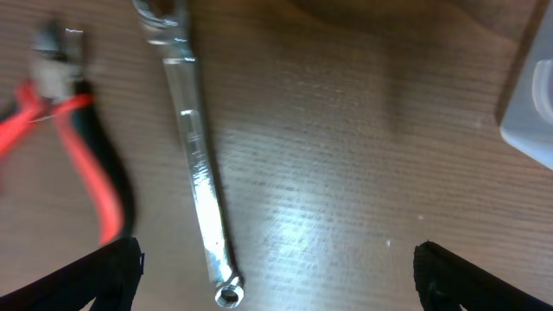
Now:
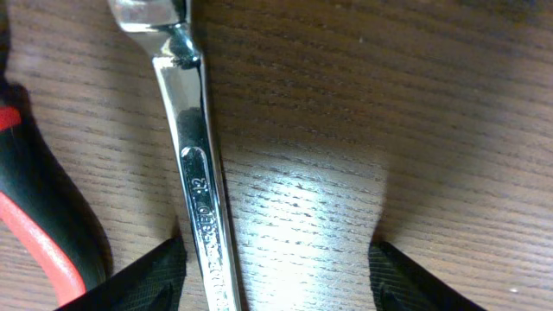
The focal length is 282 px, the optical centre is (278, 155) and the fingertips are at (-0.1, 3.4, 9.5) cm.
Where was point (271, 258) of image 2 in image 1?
[243, 196]
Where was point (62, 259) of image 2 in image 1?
[107, 196]
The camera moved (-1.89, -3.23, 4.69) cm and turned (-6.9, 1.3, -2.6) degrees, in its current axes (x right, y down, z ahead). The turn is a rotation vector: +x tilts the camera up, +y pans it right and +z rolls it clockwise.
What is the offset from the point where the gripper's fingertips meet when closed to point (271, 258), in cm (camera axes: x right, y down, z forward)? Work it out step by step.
Same point in image 1: (243, 196)
Lens distortion: small
Corrected for the turn = (243, 196) rotated by (6.9, -1.3, 2.6) degrees = (236, 160)
Parallax in y = 160 - 258 = -98 px
Pixels from centre = 160 - 155 = 5 px
Depth = (focal length * move down - pixels from centre * move ahead) / parallax = (282 * (-3.23) - 5 * 4.69) / (-98) = (-910.86 - 23.45) / (-98) = -934.31 / (-98) = 9.5 cm
Right of the camera = (x - centre x) * depth / focal length = (271 - 278) * 9.5 / 282 = -0.2 cm
Down from the camera = (y - centre y) * depth / focal length = (258 - 155) * 9.5 / 282 = 3.5 cm
Offset = (right, down, depth) - fingertips = (-0.2, 3.5, 9.5) - (-0.1, 3.4, 9.5) = (-0.1, 0.1, 0.0) cm
Would the fingertips close on that exact spot? yes
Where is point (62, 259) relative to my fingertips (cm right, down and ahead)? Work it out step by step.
Same point in image 1: (107, 196)
Lens distortion: small
Corrected for the turn = (107, 196) rotated by (6.9, -1.3, 2.6) degrees = (99, 154)
Parallax in y = 154 - 259 = -105 px
Pixels from centre = 154 - 155 = -1 px
Depth = (focal length * move down - pixels from centre * move ahead) / parallax = (282 * (-3.23) - (-1) * 4.69) / (-105) = (-910.86 - (-4.69)) / (-105) = -906.17 / (-105) = 8.6 cm
Right of the camera = (x - centre x) * depth / focal length = (62 - 278) * 8.6 / 282 = -6.6 cm
Down from the camera = (y - centre y) * depth / focal length = (259 - 155) * 8.6 / 282 = 3.2 cm
Offset = (right, down, depth) - fingertips = (-6.6, 3.2, 8.6) - (-0.1, 3.4, 9.5) = (-6.5, -0.2, -0.9) cm
Would the fingertips close on that exact spot? no
